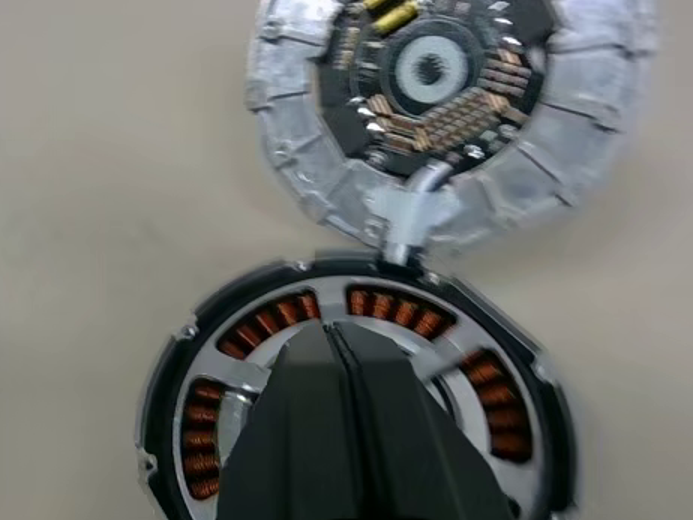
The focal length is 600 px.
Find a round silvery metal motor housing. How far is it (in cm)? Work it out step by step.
Pixel: (474, 47)
Opposite edges: (248, 85), (642, 85)
Size in the image = 642 − 248 = 394 px
True size ≈ 9.1 cm
Distance from the camera = focal length × true size / size in the image = 600 × 9.1 / 394 = 13.9 cm
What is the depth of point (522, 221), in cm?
14.0
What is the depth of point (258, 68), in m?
0.157
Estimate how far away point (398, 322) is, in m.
0.131
